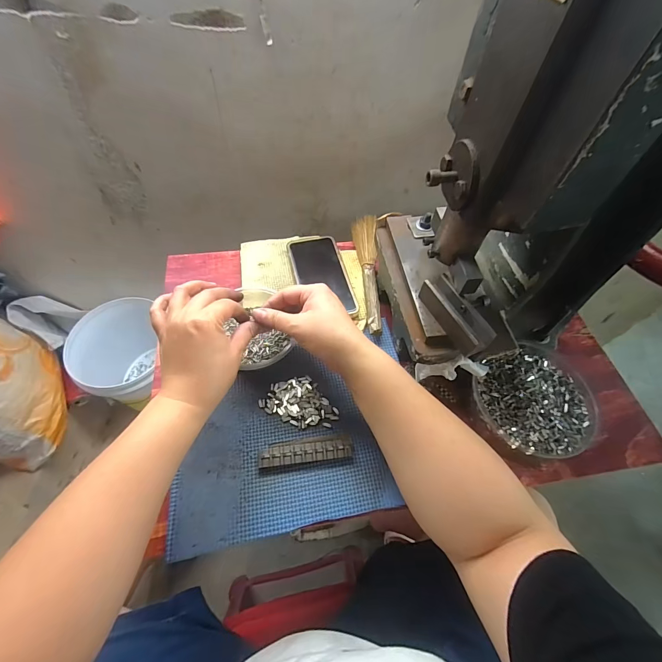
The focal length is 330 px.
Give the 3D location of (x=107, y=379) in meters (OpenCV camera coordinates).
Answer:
(-0.636, 0.139, 0.954)

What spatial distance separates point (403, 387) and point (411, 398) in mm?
13

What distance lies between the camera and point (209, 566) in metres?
0.949

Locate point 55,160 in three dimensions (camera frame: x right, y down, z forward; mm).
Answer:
(-495, -307, 601)

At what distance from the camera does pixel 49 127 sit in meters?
0.557

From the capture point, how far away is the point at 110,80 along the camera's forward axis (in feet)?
1.631

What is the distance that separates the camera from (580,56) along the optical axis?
0.192 meters

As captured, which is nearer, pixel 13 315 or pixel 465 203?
pixel 465 203

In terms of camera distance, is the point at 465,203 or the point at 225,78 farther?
the point at 225,78

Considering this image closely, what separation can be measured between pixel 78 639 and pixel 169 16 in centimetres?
64.6

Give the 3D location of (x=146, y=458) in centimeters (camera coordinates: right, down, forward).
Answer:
(-14.4, 9.9, 26.0)

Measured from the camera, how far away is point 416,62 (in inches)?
18.40

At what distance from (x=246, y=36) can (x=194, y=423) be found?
1.648 feet

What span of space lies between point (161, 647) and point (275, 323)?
0.460m

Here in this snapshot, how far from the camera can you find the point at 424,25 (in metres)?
0.432

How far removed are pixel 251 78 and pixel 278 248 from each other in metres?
0.245

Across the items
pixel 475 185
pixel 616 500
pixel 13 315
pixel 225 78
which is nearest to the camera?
pixel 475 185

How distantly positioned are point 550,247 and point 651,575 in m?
1.327

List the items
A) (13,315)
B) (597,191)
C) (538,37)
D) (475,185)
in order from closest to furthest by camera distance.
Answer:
(538,37), (597,191), (475,185), (13,315)

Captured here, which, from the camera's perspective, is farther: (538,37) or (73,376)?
(73,376)

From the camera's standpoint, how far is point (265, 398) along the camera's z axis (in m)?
0.397

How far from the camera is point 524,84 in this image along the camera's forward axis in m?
0.216

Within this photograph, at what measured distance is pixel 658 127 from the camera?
7.65 inches
